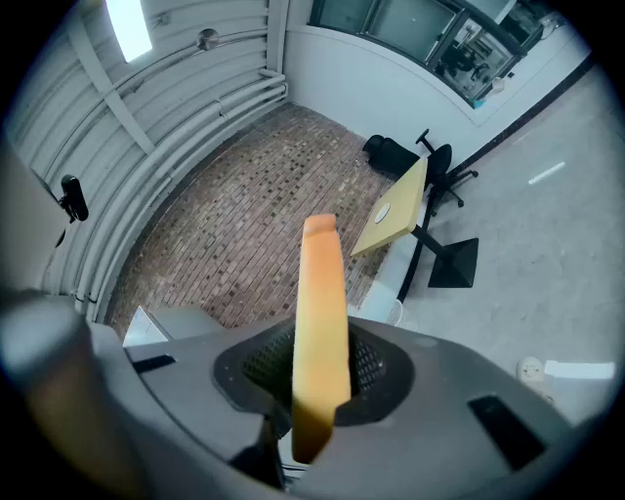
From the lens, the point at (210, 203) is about 123.1 centimetres away.
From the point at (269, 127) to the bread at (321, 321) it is 224.0 centimetres.
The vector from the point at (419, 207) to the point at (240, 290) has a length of 133.3 centimetres.
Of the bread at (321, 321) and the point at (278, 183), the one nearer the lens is the bread at (321, 321).
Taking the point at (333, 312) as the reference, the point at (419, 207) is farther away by 48.4 centimetres.
